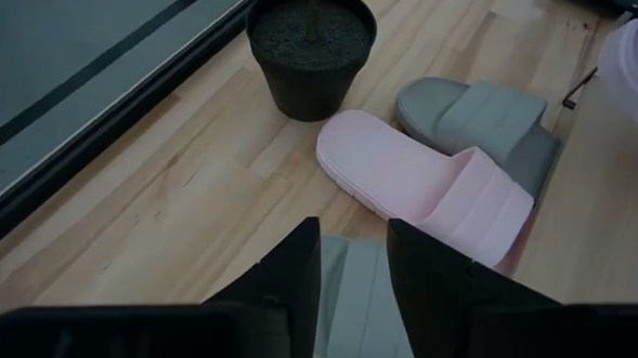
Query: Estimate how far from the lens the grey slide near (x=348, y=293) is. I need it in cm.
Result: Its depth is about 26.2 centimetres.
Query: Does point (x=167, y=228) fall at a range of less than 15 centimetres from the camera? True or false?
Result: false
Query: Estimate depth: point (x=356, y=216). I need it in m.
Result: Maybe 0.348 metres.
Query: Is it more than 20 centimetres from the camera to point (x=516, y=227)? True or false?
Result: true
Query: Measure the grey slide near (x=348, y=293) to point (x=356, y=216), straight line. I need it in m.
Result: Approximately 0.100 metres.
